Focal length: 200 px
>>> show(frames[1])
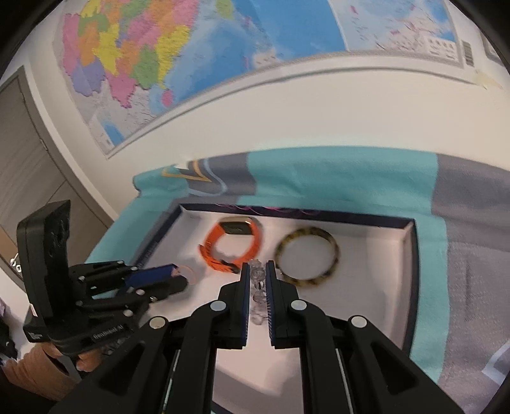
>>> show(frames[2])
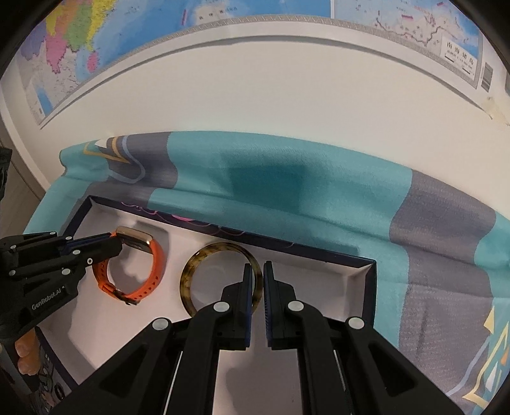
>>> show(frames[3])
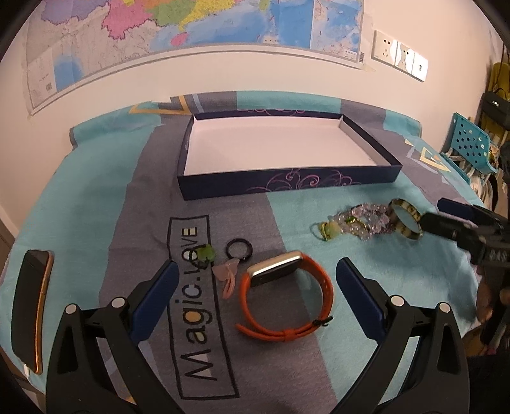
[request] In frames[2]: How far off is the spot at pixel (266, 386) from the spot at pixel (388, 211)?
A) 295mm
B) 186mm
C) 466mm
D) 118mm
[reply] B)
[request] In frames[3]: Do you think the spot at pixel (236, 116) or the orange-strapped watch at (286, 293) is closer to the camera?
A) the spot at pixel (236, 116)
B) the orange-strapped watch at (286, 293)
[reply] B)
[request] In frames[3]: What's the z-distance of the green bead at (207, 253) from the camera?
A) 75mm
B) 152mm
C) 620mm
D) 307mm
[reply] B)
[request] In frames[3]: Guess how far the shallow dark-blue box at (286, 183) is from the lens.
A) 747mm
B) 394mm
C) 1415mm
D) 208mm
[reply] D)
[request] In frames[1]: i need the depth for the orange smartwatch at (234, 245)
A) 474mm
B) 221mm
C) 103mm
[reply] B)
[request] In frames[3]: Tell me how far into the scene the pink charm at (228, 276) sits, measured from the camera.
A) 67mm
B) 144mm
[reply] B)
